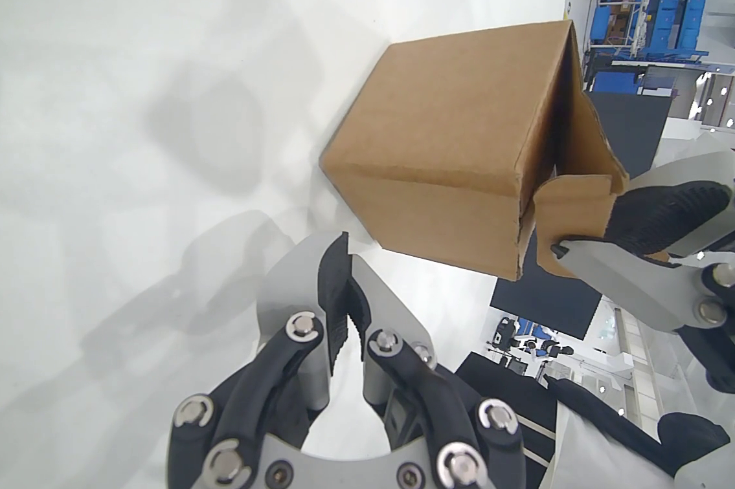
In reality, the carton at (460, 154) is 10.4 centimeters wide.
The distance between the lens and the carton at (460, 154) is 10.6 centimeters.
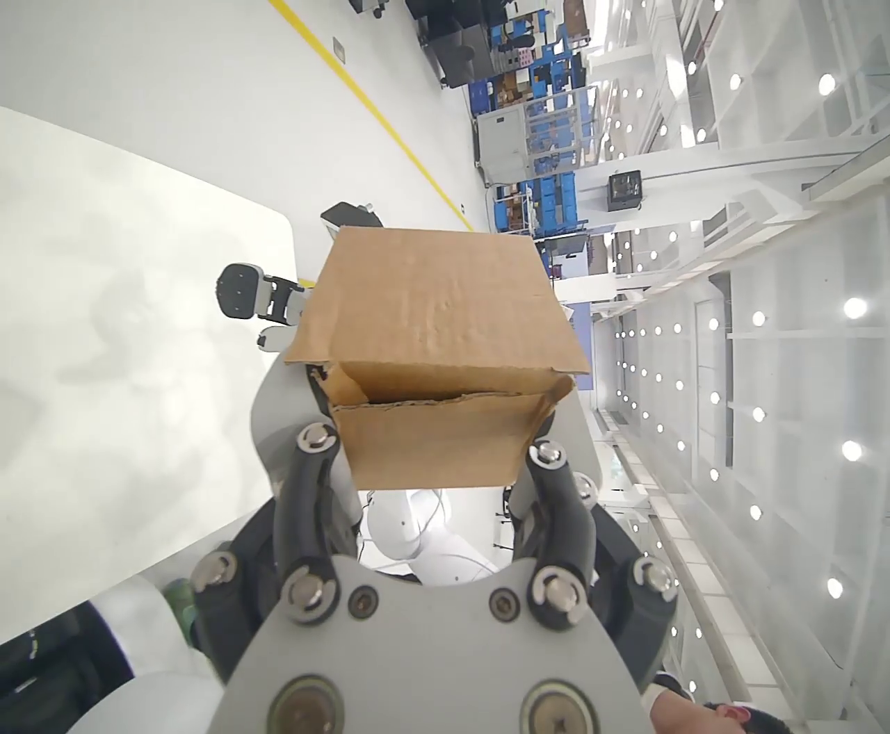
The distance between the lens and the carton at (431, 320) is 10.3 centimeters.
